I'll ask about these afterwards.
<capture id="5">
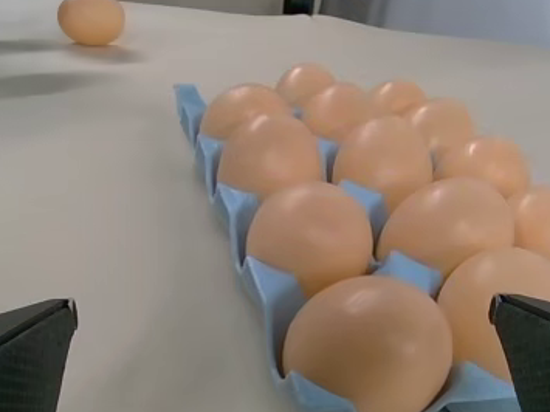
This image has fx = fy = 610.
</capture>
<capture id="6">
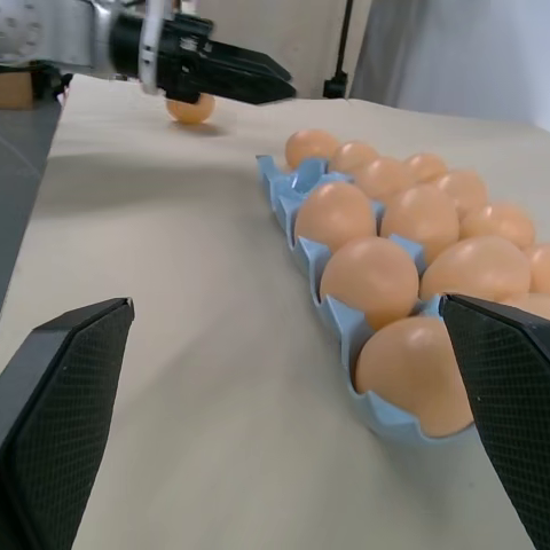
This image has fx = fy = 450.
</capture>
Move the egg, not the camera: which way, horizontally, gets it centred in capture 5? Left.
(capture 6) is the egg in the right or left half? Right.
